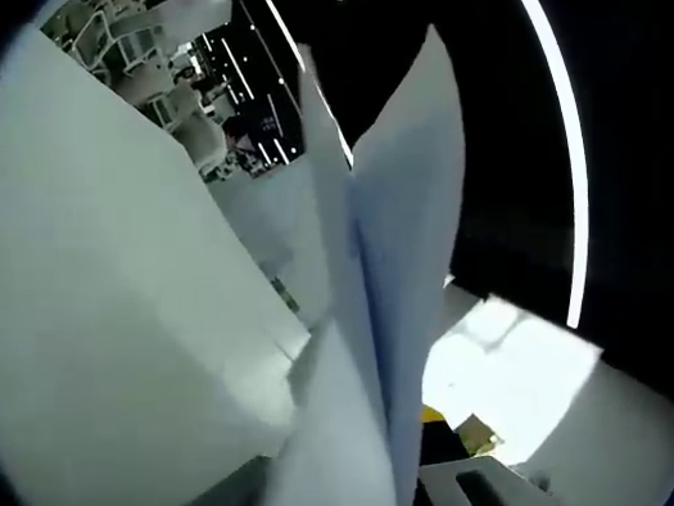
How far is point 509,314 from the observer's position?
2716 mm

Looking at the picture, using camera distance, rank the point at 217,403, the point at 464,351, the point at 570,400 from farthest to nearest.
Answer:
the point at 464,351 > the point at 570,400 > the point at 217,403

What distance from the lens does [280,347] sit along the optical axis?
457 mm

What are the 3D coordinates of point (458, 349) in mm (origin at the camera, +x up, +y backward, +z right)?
(-1094, -2702, 1366)

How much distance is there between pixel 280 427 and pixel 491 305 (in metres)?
3.45

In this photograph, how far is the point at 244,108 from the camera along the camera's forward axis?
255.2cm

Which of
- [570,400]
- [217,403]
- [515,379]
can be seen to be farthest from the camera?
[515,379]

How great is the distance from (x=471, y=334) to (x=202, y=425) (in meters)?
3.25

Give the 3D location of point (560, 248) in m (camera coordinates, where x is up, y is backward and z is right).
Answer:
(0.080, -1.942, 2.117)

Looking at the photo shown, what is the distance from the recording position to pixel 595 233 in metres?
1.49

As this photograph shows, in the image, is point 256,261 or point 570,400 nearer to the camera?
point 256,261

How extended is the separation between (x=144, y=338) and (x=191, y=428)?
57 mm

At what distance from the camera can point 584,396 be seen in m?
1.41

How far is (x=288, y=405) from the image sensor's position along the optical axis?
0.889 ft

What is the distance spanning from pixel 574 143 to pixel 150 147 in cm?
195.8

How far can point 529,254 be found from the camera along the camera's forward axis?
2.35 m

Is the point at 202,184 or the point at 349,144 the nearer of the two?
the point at 202,184

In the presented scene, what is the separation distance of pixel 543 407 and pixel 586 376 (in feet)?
1.82

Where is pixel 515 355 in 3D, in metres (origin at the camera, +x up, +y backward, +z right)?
(-1.066, -2.251, 1.860)

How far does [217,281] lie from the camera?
14.00 inches

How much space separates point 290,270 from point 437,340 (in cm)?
232.2

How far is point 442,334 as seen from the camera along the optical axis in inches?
118.24

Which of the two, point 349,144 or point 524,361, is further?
point 349,144
